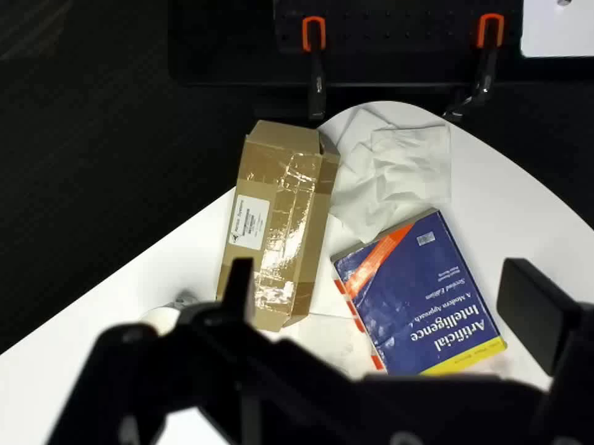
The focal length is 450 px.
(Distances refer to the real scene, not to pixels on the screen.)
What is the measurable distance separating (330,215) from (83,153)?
1.085m

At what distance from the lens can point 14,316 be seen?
5.038 feet

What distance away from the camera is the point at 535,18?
1.998 feet

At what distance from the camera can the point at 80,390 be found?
0.089 meters

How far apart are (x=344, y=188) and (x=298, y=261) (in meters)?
0.149

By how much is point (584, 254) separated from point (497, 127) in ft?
2.962

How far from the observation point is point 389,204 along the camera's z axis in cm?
73.0

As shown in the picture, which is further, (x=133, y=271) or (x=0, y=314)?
(x=0, y=314)

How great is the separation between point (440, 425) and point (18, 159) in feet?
5.654

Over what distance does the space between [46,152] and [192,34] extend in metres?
1.063

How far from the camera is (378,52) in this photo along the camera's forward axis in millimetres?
647

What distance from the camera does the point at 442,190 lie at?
73.6 centimetres

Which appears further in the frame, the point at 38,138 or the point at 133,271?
the point at 38,138

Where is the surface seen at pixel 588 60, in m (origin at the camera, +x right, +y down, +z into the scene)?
(0.397, -0.220, 0.626)

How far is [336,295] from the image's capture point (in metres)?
0.748

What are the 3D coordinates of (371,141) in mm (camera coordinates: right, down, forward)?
(118, -128, 723)

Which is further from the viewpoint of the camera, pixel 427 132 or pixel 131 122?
pixel 131 122

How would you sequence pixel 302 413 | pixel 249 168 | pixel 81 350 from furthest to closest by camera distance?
1. pixel 81 350
2. pixel 249 168
3. pixel 302 413

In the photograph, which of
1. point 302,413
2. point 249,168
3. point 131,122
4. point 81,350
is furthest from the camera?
point 131,122

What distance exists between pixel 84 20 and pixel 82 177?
502 mm

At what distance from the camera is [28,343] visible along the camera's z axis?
753 millimetres

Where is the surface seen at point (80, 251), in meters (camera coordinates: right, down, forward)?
(-0.724, 0.097, 1.510)

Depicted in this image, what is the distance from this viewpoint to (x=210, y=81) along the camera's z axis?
2.223 ft
